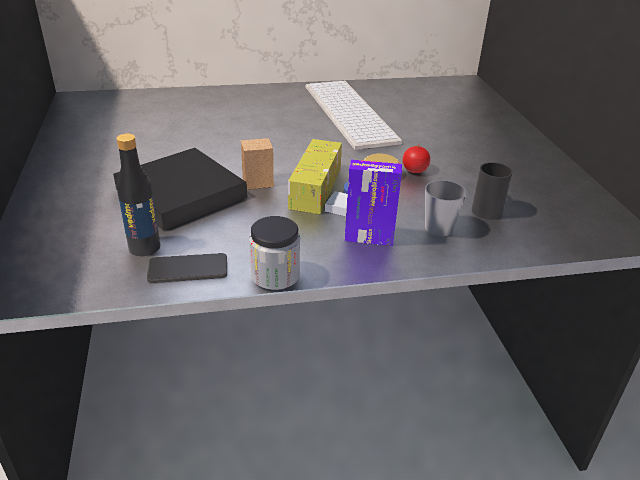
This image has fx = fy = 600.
[request] Tell me the distance from the camera to the box @ <314, 176>.
(a) 1.26 m
(b) 3.59 m
(c) 2.13 m
[reply] (a) 1.26 m
[request] Distance from camera to the phone @ <187, 267>: does it exceed 2 m?
(a) Yes
(b) No
[reply] (b) No
[request] Does the jar @ <274, 252> fall at a range of less than 0.5 m from the camera?
(a) No
(b) Yes
[reply] (a) No
